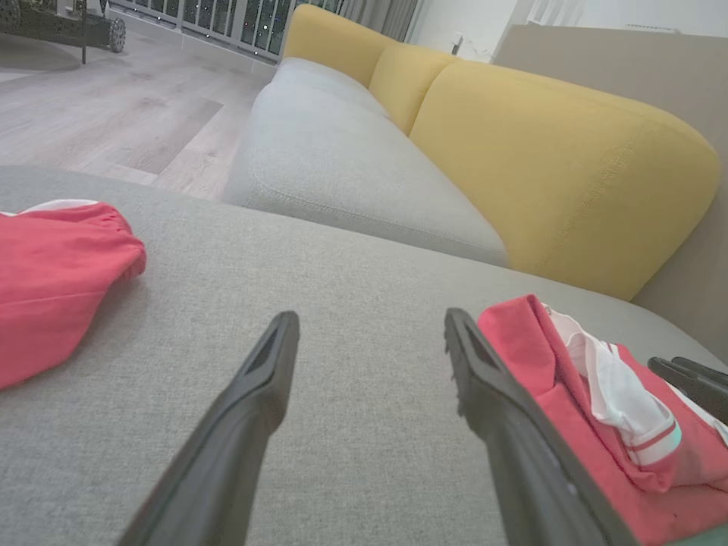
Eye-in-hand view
**Which of the surface at (296, 497) and the surface at (670, 209) is at the front, depth-wise?**
the surface at (296, 497)

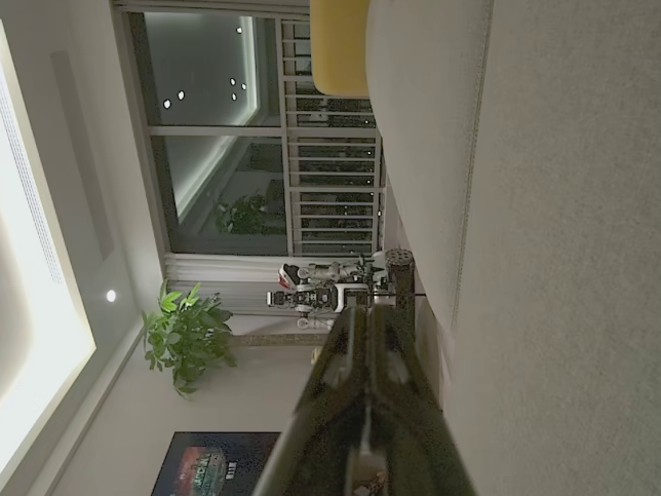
**Which of the surface at (622, 421) and the surface at (215, 391) is at the front, depth-wise?**
the surface at (622, 421)

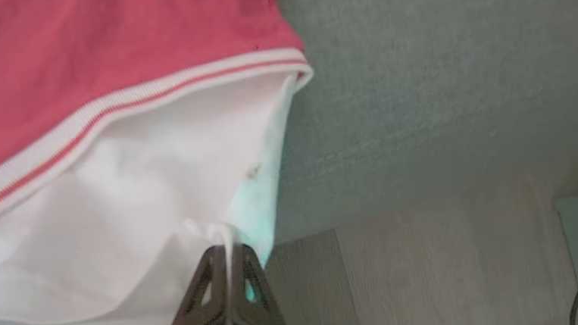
**Which of the surface at (488, 139) and the surface at (109, 197) is at the front, depth-wise?**
the surface at (109, 197)

